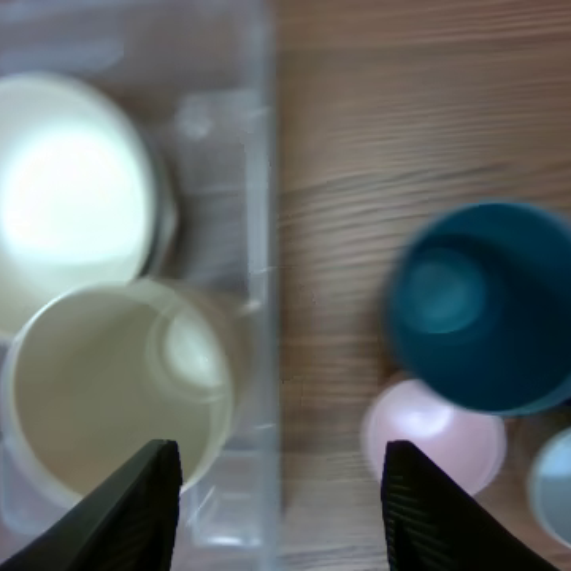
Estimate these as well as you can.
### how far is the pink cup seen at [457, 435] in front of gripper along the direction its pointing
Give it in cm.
19.1 centimeters ahead.

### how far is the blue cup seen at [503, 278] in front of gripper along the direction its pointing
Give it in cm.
23.6 centimeters ahead.

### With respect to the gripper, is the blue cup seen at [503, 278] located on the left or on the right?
It's right for the blue cup seen at [503, 278].

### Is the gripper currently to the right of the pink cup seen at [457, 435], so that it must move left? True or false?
False.

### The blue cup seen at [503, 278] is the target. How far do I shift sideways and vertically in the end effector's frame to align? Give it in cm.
Move the gripper 15.0 centimeters to the right and 6.5 centimeters down.

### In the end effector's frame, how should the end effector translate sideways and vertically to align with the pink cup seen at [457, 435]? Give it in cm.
The in-plane displacement from the gripper axis to the pink cup seen at [457, 435] amounts to 11.9 centimeters to the right and 15.7 centimeters down.

